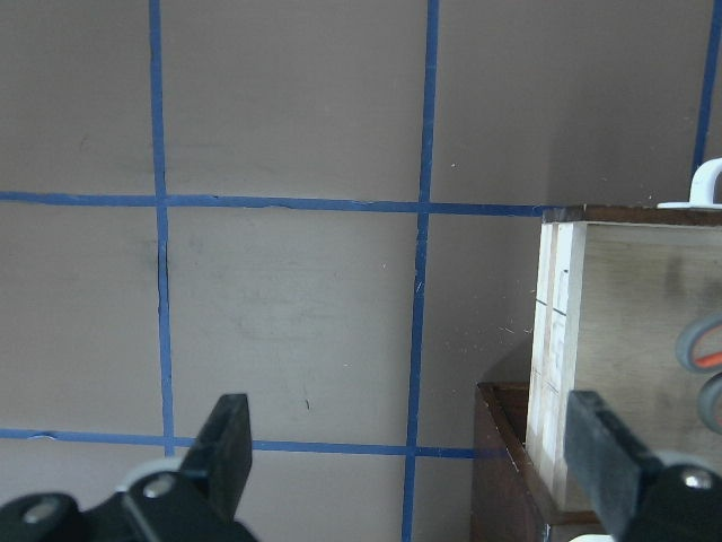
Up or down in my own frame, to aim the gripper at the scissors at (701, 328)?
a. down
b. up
a

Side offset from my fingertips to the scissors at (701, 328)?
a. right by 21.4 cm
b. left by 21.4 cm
a

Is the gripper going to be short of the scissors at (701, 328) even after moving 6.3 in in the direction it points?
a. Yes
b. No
a

